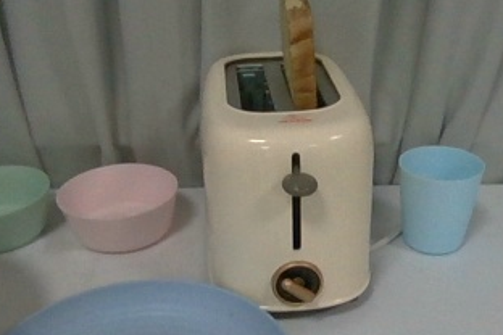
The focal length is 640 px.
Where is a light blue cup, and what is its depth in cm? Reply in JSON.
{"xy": [440, 197], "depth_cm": 56.6}
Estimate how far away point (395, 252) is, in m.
0.609
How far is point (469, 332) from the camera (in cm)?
50.9
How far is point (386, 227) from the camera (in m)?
0.645
